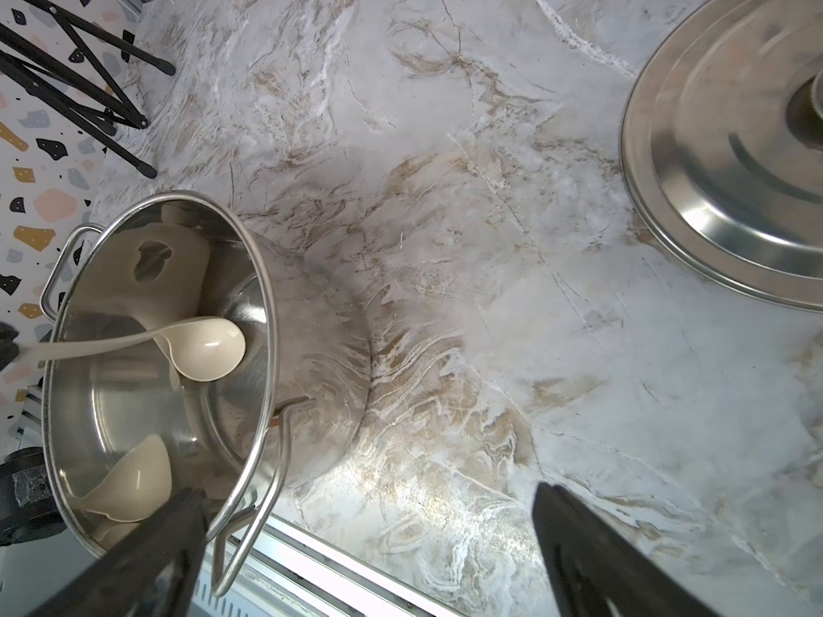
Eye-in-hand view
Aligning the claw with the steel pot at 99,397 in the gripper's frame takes 0.290 meters left and 0.152 meters down.
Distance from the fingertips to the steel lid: 0.349 meters.
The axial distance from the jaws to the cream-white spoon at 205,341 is 0.288 meters.
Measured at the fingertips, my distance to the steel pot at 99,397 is 0.393 meters.
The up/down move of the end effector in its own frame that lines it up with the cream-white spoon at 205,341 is 0.131 meters down.
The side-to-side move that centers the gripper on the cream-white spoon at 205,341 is 0.205 meters left.
